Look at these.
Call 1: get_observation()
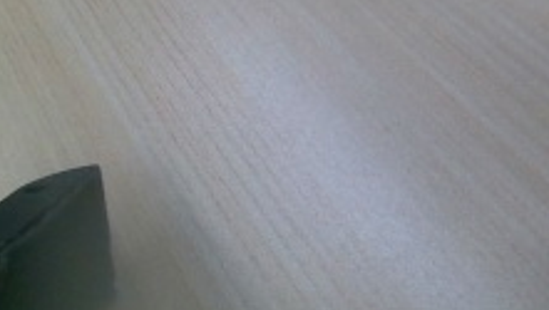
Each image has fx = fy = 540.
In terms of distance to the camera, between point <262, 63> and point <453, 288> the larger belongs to point <262, 63>.
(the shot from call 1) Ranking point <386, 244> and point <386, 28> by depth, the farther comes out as point <386, 28>.
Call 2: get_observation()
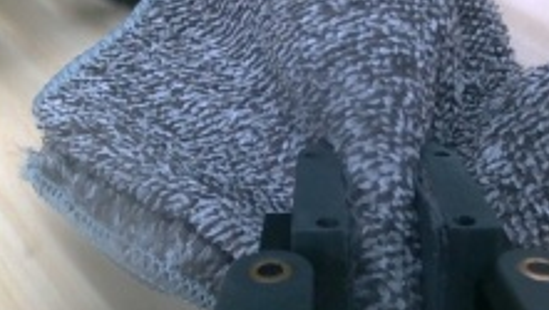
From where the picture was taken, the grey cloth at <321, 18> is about 10.7 cm away.
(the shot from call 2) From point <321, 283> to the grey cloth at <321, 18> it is 5.7 cm.
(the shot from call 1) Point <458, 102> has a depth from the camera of 10.9 cm.
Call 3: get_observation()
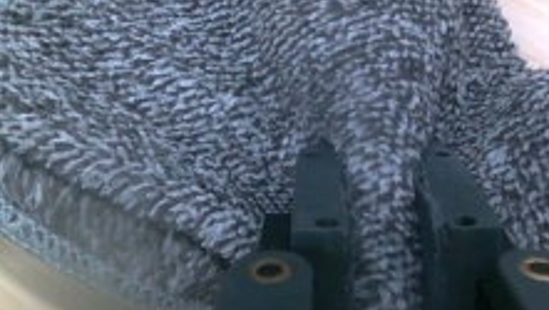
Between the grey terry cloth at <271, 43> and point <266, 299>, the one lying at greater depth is the grey terry cloth at <271, 43>.
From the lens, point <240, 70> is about 10.2 cm away.
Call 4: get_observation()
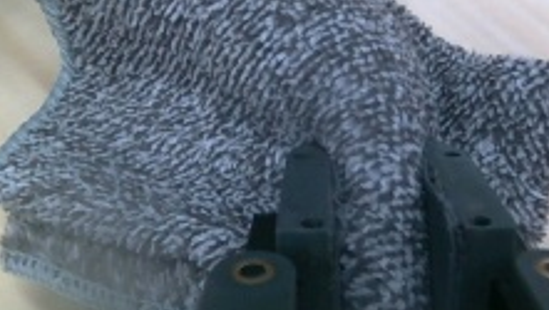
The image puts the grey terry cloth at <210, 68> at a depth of 9.9 cm.
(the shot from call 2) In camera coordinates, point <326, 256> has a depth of 7.2 cm.
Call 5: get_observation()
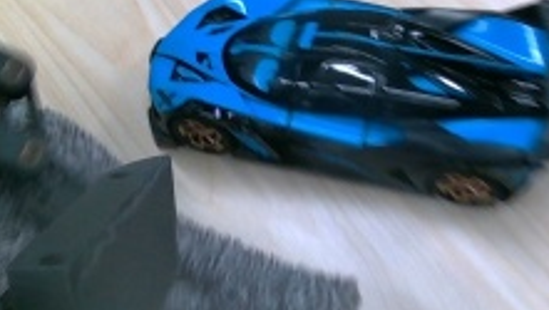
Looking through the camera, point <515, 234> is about 16.7 cm away.
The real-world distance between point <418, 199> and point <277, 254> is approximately 5.0 cm.
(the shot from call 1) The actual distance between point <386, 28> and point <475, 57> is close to 2.1 cm.
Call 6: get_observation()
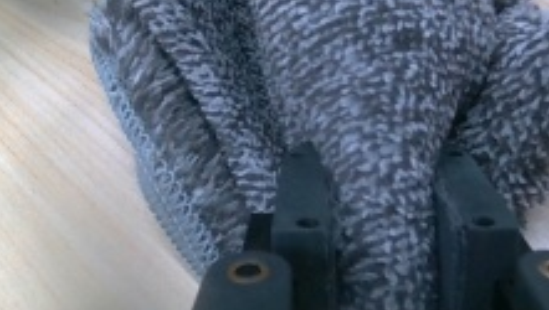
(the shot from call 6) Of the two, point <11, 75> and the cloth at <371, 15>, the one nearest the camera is the cloth at <371, 15>.
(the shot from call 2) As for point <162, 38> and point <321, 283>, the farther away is point <162, 38>.
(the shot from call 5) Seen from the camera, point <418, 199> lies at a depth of 17.8 cm.
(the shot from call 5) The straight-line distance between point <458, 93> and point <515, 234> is 4.9 cm.
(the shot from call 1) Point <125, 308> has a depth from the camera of 9.7 cm.
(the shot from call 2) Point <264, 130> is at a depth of 10.7 cm.
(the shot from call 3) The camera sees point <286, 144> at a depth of 9.8 cm.
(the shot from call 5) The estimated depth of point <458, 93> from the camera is 16.3 cm.
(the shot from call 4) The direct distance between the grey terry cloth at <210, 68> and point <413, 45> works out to 3.7 cm.
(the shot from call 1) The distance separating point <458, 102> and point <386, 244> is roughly 3.5 cm.
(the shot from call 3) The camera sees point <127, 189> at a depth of 9.1 cm.
